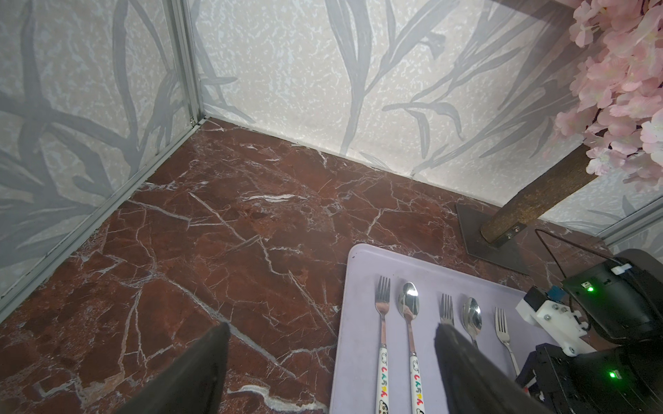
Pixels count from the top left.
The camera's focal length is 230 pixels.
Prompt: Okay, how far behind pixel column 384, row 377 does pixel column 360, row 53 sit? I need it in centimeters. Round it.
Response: 18

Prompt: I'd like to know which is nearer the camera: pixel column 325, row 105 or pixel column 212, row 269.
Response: pixel column 212, row 269

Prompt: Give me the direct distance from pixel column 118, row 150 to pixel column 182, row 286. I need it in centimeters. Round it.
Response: 29

